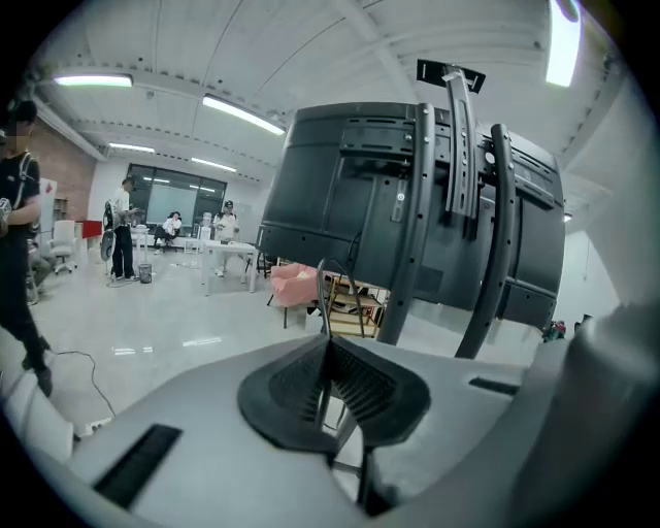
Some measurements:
Question: How far off is the surface at 309,138 from whoever took this picture (centimetres)?
Answer: 50.6 centimeters

Question: How far away from the viewer does the pink armchair seen at 295,281 sit (centimetres)?
Answer: 173.9 centimeters

Question: Now find how far the surface at 309,138 is from the pink armchair seen at 295,281. Report lengths in centimetres.
Answer: 144.4 centimeters

